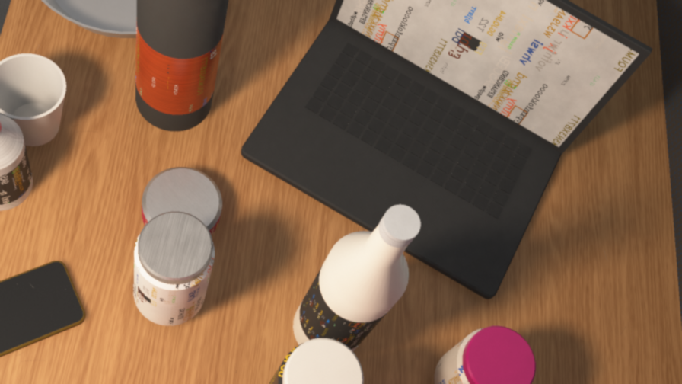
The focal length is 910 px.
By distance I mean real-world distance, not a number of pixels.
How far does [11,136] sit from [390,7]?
1.490ft

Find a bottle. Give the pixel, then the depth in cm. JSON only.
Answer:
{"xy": [358, 281], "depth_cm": 78.4}

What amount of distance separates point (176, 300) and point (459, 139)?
0.417 m

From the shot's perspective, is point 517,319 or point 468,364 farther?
point 517,319

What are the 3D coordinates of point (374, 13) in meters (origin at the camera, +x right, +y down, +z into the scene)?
(0.040, -0.214, 1.094)

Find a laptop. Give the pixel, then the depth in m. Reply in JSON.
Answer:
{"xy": [443, 118], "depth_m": 1.112}

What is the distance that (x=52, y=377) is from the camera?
905 mm

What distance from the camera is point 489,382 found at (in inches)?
35.02

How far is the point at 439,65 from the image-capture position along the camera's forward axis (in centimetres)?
110.9

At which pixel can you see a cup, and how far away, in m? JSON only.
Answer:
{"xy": [33, 96], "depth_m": 1.006}

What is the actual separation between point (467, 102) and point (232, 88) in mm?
290

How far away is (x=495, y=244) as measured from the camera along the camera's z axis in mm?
1056

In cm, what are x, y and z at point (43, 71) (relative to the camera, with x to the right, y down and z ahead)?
(-31.7, -12.8, 96.9)

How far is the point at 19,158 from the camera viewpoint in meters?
0.894

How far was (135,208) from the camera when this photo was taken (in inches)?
39.17

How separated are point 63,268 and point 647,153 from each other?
2.393 feet

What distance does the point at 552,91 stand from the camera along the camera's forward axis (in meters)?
1.057

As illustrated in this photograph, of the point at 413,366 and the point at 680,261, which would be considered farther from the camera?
the point at 680,261

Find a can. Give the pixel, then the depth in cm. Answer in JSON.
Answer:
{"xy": [183, 196], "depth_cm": 97.5}

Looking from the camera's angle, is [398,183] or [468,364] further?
[398,183]

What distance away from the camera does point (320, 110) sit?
1080mm
